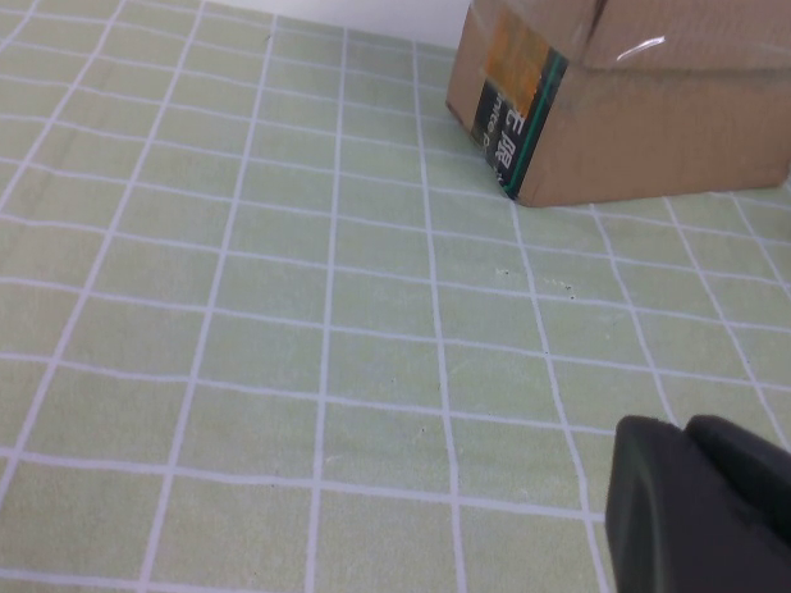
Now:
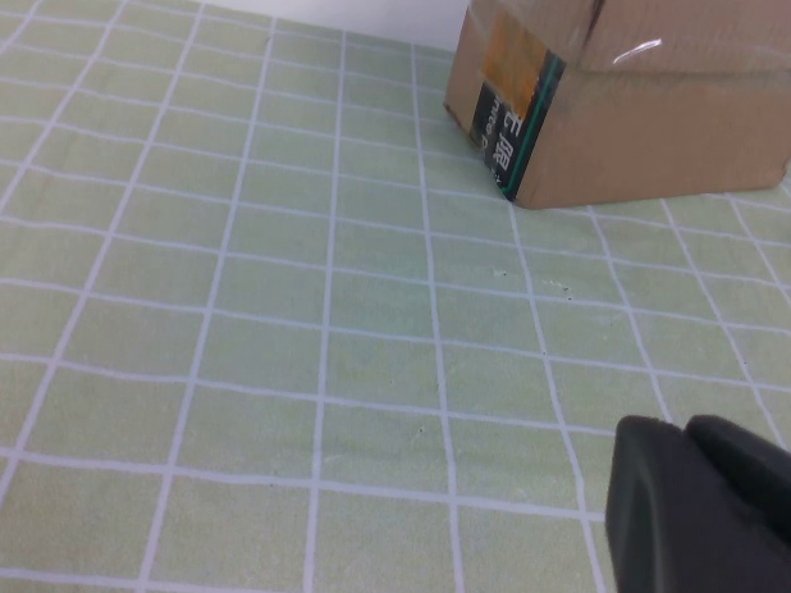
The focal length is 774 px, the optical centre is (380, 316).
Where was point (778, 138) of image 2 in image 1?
[782, 136]
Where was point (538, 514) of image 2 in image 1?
[540, 514]
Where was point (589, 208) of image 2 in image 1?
[591, 206]
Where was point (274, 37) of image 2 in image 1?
[275, 35]
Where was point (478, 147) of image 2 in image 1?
[480, 146]
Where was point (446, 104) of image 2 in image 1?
[447, 102]
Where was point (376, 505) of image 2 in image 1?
[378, 505]
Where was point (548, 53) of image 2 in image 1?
[551, 50]
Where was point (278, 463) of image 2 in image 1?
[279, 462]
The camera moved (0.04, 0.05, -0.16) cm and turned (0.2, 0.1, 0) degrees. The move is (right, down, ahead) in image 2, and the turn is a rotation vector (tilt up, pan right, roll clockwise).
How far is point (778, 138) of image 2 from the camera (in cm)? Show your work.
Match in image 1: (782, 136)
Lens distortion: small
Corrected for the turn = (782, 136) rotated by (-0.2, -0.1, 0) degrees = (780, 139)
Parallax in x = 780 − 778 = 2 px, too small to triangulate
Estimated depth ≈ 45.1 cm
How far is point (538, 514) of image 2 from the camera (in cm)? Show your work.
Match in image 1: (540, 514)
Lens distortion: small
Corrected for the turn = (540, 514) rotated by (-0.2, -0.1, 0) degrees = (539, 517)
Parallax in y = 517 − 514 = 3 px, too small to triangulate
Estimated depth ≈ 27.1 cm
